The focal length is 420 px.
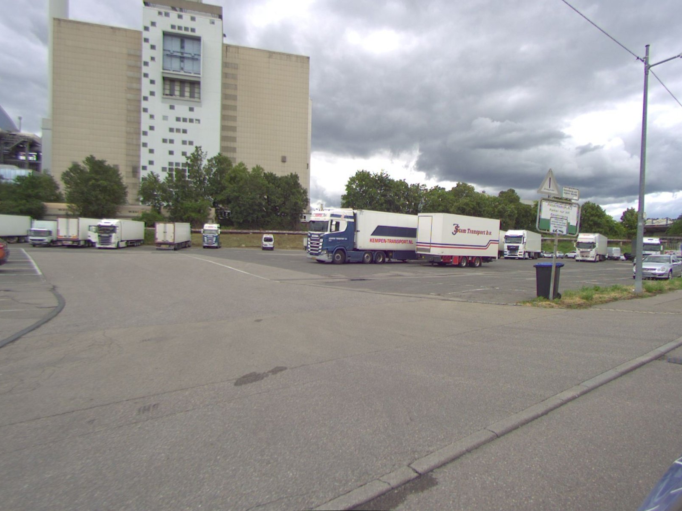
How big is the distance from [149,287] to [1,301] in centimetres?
409

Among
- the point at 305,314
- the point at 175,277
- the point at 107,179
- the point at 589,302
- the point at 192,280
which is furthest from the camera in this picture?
the point at 107,179

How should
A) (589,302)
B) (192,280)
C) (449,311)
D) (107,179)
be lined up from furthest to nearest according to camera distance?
1. (107,179)
2. (192,280)
3. (589,302)
4. (449,311)

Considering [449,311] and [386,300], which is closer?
[449,311]

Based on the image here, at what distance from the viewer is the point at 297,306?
927 cm

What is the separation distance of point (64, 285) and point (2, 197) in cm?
7770

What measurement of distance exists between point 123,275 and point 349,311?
39.7 ft

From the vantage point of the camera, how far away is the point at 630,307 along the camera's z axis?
10.9 metres

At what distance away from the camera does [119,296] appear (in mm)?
10570

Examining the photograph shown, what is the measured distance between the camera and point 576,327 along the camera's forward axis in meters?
8.00

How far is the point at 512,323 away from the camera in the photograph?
8.23m

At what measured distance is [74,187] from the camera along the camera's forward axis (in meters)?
75.4

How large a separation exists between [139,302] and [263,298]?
9.13 ft

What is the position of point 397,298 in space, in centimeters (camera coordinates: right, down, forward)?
(144, 107, 1085)

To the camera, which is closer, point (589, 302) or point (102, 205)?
point (589, 302)

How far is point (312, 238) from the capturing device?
30717 mm

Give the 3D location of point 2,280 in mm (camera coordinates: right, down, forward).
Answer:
(-11221, 808, 14227)

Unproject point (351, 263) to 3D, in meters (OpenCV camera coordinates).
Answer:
(0.72, 0.53, 29.21)

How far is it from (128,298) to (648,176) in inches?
639

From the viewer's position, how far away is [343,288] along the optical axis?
13634 mm

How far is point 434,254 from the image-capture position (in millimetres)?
32173

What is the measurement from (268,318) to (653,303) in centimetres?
1060
